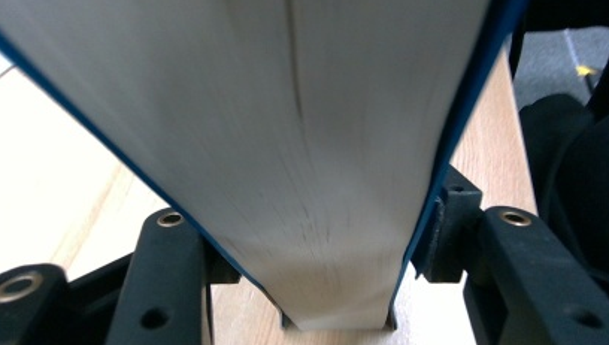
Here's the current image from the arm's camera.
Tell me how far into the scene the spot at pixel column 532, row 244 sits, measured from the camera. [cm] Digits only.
6
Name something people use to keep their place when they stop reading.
A bookmark
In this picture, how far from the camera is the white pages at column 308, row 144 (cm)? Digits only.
5
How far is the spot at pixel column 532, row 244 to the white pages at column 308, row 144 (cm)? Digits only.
5
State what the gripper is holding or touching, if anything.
The gripper has a thick blue-covered book between its jaws.
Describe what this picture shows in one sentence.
A thick book with a blue cover stands between the dark jaws of a gripper above a light wooden surface.
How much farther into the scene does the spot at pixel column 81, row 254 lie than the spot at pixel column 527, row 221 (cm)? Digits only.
8
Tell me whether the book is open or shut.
The book is shut.
